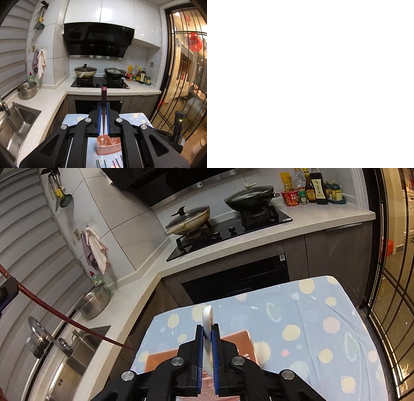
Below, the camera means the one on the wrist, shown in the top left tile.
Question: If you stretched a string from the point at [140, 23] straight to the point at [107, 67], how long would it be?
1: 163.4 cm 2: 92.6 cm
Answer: 2

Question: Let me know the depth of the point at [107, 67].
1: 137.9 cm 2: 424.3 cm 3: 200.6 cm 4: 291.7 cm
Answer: 1

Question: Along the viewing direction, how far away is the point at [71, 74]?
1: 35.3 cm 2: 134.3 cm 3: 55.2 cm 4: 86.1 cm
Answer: 2

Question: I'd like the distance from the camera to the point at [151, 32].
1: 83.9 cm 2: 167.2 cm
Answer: 1

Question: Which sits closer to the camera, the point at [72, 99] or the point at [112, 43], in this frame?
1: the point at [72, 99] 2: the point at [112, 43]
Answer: 1

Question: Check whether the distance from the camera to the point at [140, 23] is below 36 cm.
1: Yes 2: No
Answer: 2

